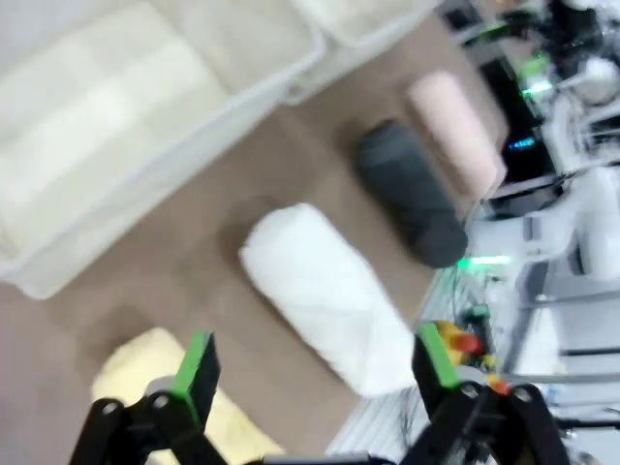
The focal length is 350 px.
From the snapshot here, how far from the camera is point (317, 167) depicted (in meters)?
0.402

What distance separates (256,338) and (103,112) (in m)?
0.261

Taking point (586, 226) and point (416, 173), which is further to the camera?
point (586, 226)

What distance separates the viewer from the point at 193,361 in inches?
4.52

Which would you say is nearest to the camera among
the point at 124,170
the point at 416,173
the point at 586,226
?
the point at 124,170

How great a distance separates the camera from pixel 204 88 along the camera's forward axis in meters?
0.333

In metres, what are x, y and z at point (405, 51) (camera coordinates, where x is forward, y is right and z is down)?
(0.556, 0.172, -0.335)

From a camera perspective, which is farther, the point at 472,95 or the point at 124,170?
the point at 472,95

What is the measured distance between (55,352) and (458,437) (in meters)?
0.288

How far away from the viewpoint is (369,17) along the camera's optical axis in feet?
1.602

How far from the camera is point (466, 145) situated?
508 millimetres

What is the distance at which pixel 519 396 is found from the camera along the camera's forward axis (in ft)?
0.275

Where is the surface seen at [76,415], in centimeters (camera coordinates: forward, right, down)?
(21.7, -19.3, 14.6)

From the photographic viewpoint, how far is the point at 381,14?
1.557 ft

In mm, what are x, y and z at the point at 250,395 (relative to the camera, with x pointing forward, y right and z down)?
(311, -57, 151)

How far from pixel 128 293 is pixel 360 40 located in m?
0.319

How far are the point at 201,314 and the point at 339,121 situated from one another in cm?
28.9

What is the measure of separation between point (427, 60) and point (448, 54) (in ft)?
0.366

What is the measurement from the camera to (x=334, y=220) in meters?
0.403

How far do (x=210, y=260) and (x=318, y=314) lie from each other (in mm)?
110

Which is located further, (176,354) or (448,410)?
(176,354)

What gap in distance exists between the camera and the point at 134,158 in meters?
0.286

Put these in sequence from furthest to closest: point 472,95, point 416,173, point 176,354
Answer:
point 472,95 > point 416,173 > point 176,354
